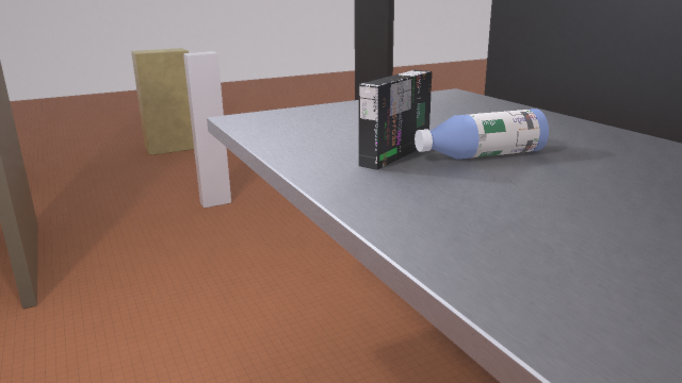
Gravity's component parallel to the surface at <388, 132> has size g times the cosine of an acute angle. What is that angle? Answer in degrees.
0
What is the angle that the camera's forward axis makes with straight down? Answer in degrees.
69
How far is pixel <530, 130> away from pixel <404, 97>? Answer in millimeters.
182
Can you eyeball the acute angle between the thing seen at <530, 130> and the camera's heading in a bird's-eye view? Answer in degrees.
74
